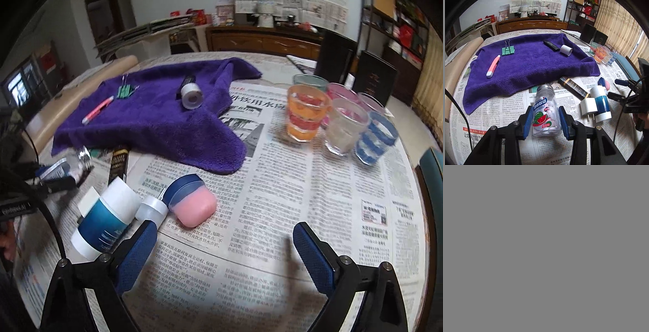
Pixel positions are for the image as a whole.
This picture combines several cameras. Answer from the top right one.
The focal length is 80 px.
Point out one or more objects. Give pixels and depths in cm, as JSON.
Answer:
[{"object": "purple towel", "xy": [528, 66], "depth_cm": 18.9}, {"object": "white plug adapter", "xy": [588, 108], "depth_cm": 12.1}, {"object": "white-and-blue cylindrical bottle", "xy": [601, 102], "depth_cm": 11.9}, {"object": "newspaper-covered bench", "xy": [495, 114], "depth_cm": 12.1}, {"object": "watermelon label", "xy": [545, 112], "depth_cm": 9.0}]

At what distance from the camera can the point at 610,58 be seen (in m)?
0.23

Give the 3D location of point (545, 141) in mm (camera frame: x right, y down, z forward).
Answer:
(0, 87, 107)

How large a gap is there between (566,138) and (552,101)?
52 millimetres

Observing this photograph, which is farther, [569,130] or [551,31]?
[551,31]

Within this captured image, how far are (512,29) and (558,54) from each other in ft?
6.38

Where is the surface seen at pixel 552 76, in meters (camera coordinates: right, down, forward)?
(0.013, -0.024, 0.159)

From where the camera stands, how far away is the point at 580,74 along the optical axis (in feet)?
0.62

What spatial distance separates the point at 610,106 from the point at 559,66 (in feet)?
0.57

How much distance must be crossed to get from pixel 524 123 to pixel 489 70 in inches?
6.53

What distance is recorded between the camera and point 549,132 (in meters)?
0.08

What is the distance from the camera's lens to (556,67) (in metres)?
0.15

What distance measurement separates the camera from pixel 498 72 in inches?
6.72

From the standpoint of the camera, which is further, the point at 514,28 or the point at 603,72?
the point at 514,28

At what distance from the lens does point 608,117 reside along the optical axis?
103mm

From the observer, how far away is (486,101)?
5.14 inches

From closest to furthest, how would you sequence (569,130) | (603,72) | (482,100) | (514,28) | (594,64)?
(569,130)
(482,100)
(594,64)
(603,72)
(514,28)

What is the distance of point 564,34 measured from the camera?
0.27 meters
